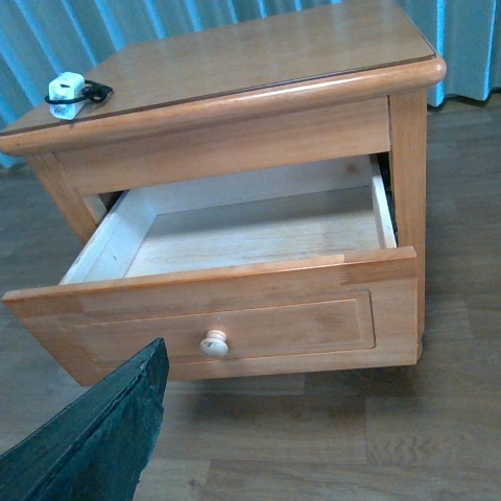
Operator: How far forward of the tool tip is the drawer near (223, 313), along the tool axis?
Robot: approx. 22.0 centimetres
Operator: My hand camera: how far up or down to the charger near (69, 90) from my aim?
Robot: up by 0.5 centimetres
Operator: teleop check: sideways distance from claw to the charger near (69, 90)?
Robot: left by 24.1 centimetres
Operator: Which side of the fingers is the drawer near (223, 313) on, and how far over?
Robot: left by 7.4 centimetres
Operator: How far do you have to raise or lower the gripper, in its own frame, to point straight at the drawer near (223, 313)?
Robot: down by 16.2 centimetres
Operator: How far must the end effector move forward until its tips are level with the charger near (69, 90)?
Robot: approx. 37.0 centimetres
